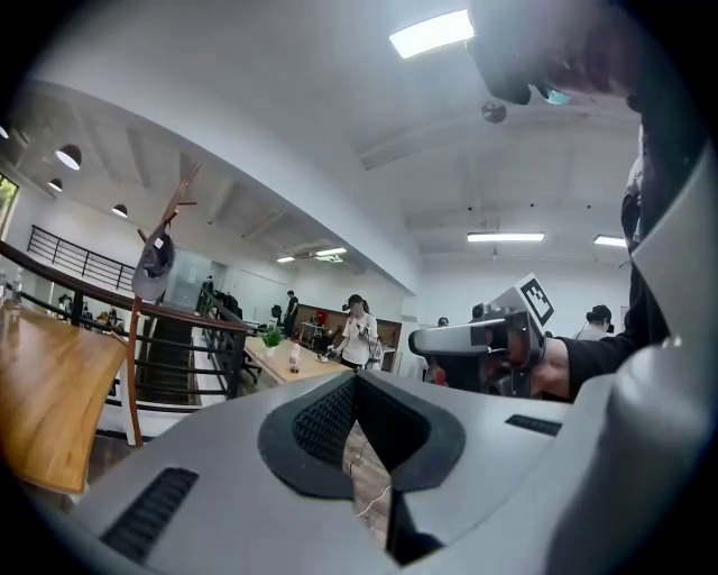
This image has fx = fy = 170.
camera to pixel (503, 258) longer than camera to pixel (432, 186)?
yes
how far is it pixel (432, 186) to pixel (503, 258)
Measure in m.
Taking depth into account, pixel (432, 186) and pixel (503, 258) are 2.34 m apart.
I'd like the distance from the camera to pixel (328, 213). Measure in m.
From where the picture was taken, pixel (328, 213) is about 1.76 m away.
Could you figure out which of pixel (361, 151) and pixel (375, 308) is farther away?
Comparing pixel (361, 151) with pixel (375, 308), the object at greater depth is pixel (375, 308).
